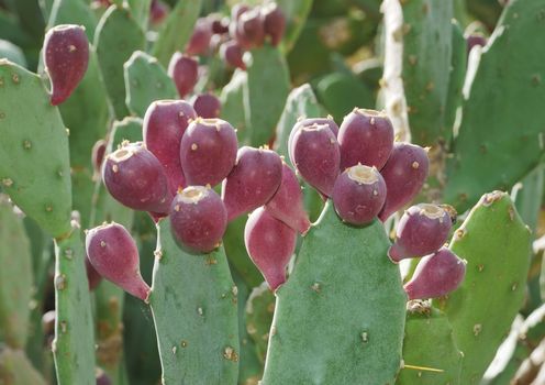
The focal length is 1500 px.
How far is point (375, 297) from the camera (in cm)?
101.3
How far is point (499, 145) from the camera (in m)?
1.44
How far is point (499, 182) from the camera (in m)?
1.44
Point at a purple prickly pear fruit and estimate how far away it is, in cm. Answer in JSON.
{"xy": [168, 135], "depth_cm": 100.5}
